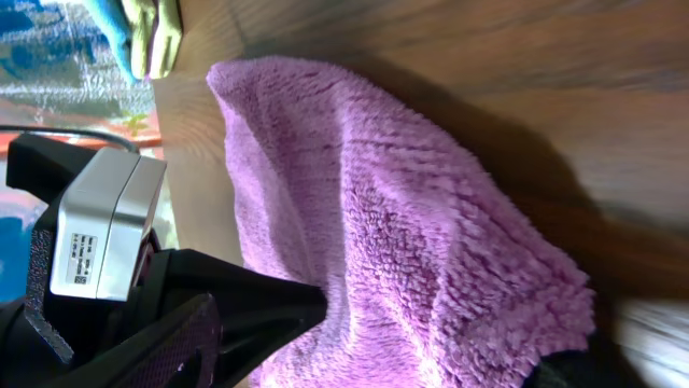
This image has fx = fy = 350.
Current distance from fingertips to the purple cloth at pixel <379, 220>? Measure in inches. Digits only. 1.3
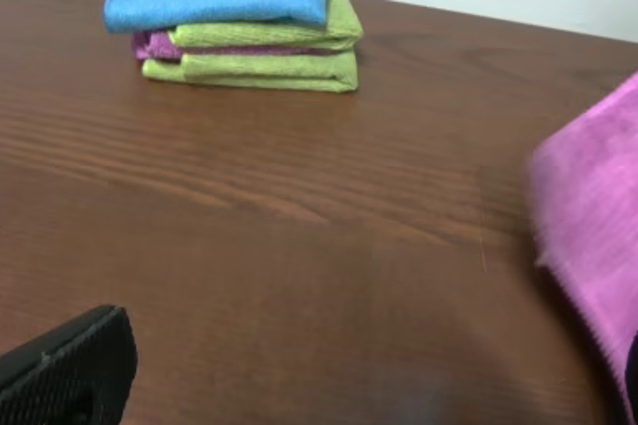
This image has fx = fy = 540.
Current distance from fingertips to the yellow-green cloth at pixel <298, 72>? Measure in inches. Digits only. 13.9
